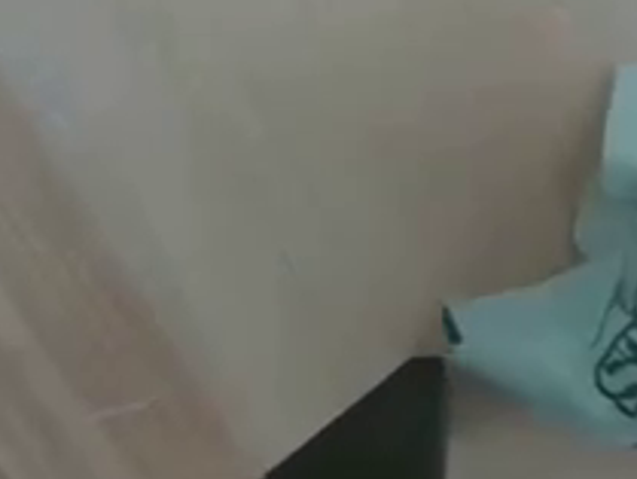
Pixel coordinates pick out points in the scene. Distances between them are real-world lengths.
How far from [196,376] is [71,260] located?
18mm

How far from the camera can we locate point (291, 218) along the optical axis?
105mm

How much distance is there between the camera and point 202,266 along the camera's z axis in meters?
0.11

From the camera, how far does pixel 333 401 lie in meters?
0.11

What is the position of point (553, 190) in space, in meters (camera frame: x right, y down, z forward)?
(0.024, -0.005, 0.100)

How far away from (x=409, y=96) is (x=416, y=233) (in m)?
0.01

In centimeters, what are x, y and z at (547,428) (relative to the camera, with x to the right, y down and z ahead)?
(2.5, 2.0, 10.5)

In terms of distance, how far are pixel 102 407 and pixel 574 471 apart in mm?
52

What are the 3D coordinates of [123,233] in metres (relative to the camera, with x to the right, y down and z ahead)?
(-0.020, -0.001, 0.108)

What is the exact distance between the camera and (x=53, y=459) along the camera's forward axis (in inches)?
4.48

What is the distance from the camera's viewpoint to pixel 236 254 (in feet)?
0.35

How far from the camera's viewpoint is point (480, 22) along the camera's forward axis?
0.322 feet

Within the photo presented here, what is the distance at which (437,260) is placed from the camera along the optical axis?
103 millimetres

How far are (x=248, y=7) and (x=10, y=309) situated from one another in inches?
1.62

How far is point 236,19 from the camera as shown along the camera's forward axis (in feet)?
0.33

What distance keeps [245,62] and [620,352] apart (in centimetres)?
4.8

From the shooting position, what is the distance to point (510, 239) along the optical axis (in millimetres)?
102
